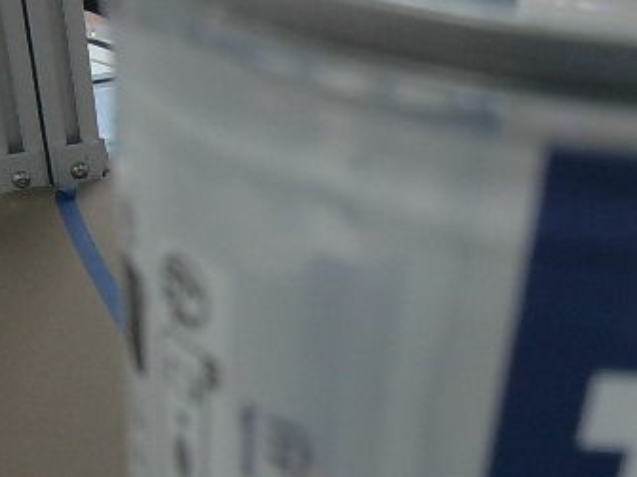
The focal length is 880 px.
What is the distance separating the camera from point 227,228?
180 millimetres

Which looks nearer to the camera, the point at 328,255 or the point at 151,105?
the point at 328,255

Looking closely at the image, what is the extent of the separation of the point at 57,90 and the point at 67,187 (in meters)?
0.057

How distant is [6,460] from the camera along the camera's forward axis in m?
0.327

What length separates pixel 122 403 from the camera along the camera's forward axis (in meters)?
0.355

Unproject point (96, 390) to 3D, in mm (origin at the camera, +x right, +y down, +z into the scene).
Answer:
(-91, 62, 363)

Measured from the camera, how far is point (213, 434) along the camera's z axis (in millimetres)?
210

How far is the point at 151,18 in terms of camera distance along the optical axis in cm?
21.9

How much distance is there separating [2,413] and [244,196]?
215 mm

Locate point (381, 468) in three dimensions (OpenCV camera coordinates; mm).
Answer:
(14, 52, 197)

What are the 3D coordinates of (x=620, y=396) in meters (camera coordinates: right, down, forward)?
(0.055, 0.029, 0.157)

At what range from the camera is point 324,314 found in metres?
0.180

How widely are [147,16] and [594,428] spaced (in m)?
0.140

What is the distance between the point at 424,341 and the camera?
0.158 metres

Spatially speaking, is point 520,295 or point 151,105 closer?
point 520,295

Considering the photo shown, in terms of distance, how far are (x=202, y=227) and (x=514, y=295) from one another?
0.070m

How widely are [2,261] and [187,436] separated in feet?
0.934

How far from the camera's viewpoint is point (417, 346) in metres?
0.160

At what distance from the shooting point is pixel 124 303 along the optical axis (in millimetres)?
396
